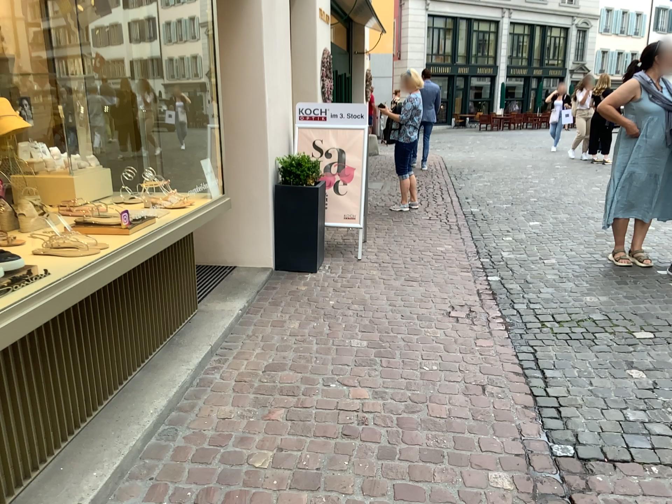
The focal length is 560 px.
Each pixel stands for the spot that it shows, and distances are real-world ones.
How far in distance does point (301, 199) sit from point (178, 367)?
196cm

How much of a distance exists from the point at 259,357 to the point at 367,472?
110 centimetres

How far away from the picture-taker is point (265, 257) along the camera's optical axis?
14.6ft

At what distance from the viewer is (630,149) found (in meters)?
4.30

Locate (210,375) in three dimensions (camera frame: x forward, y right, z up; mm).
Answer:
(2859, -619, -633)

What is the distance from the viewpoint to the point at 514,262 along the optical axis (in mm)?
4754

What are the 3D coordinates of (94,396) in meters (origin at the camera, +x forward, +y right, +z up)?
(2.36, -1.00, -0.61)

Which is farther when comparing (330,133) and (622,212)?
(330,133)

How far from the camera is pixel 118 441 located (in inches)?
86.1

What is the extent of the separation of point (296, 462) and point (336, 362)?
2.84 ft

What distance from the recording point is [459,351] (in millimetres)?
3148

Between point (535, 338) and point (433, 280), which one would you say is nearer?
point (535, 338)

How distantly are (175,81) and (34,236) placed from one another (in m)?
2.56

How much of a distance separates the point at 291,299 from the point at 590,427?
6.89 feet

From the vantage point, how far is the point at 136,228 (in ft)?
7.83

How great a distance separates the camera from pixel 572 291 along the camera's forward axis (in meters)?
4.04

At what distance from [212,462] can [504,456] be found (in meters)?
1.17

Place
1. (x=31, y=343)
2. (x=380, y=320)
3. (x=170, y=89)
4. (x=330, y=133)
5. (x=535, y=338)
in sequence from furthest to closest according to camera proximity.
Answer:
(x=330, y=133), (x=170, y=89), (x=380, y=320), (x=535, y=338), (x=31, y=343)

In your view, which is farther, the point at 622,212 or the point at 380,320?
the point at 622,212

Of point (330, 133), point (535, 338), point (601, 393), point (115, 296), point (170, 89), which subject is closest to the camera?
point (115, 296)

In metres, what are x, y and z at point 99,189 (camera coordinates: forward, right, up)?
(3.06, -1.27, 0.35)

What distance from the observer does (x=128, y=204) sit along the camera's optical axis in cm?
283

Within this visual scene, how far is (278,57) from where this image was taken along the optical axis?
4.40 meters
